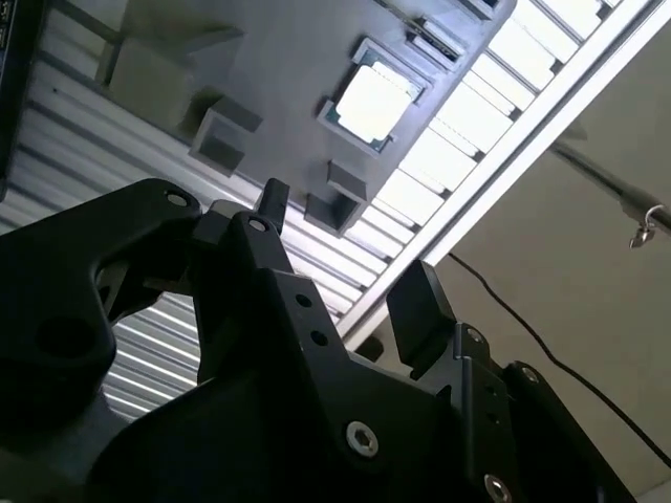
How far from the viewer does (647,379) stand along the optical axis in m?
1.652

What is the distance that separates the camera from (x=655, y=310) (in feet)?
4.788

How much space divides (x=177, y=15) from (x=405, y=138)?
0.590 feet

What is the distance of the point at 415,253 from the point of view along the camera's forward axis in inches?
14.95

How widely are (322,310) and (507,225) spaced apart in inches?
52.70

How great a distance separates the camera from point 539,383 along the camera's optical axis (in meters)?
0.108

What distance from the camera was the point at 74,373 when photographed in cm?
5.5

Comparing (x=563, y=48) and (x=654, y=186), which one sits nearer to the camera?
(x=563, y=48)

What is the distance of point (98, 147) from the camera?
0.330 metres

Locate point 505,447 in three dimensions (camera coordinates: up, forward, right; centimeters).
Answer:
(-3.7, 7.6, 3.2)

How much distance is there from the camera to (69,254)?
71 millimetres

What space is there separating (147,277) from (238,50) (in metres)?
0.240

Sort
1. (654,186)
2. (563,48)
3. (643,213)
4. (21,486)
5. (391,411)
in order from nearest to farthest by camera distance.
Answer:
(21,486)
(391,411)
(563,48)
(643,213)
(654,186)

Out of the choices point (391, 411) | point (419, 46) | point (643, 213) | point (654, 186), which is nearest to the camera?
point (391, 411)

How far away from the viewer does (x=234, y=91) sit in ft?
0.987

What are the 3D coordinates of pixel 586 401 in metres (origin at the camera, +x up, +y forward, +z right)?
(-0.639, 1.733, 1.064)

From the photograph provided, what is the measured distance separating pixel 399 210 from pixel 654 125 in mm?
1187

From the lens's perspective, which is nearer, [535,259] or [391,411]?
[391,411]

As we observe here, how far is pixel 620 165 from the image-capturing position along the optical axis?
1200 millimetres

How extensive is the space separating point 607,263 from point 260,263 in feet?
5.152

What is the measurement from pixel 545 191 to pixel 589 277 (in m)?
0.386

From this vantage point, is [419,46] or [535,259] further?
[535,259]

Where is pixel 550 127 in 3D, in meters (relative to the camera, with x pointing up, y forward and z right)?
(0.095, 0.315, 0.166)
